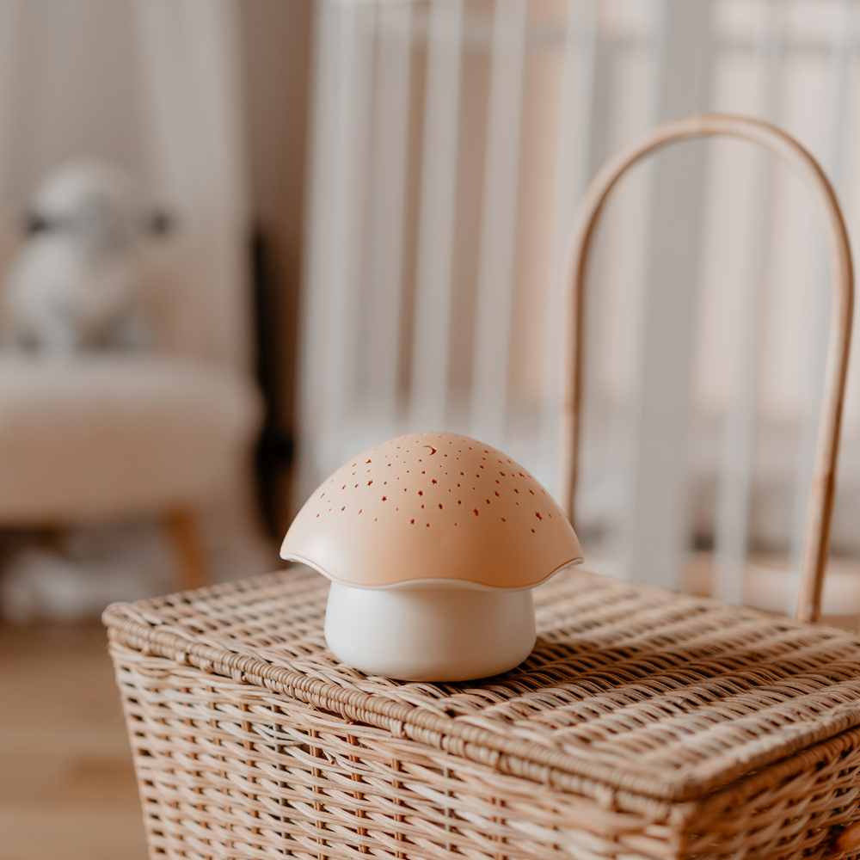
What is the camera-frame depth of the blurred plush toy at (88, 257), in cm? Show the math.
Opposite edges: (110, 163), (60, 355)
Actual span parallel to the image plane ~ 34.7 cm
Apparent span = sqrt((110 - 60)**2 + (355 - 163)**2) = 198 px
Focal length ~ 960 px
Depth = focal length * actual span / apparent span = 960 * 34.7 / 198 = 168.2 cm
